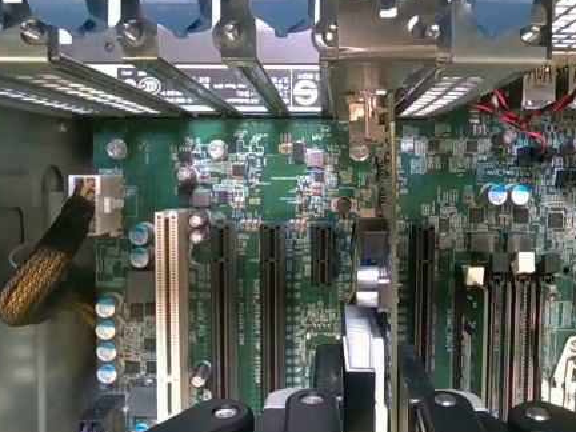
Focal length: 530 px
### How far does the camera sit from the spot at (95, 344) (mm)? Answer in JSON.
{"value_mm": 238}

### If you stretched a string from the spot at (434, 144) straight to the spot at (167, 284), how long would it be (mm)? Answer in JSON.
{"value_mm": 122}

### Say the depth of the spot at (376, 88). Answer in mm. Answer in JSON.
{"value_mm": 141}

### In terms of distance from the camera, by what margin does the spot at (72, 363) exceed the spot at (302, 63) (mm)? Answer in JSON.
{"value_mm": 106}

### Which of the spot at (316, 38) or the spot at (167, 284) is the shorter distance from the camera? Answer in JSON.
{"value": "spot at (316, 38)"}

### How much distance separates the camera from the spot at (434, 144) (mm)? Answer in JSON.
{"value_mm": 212}

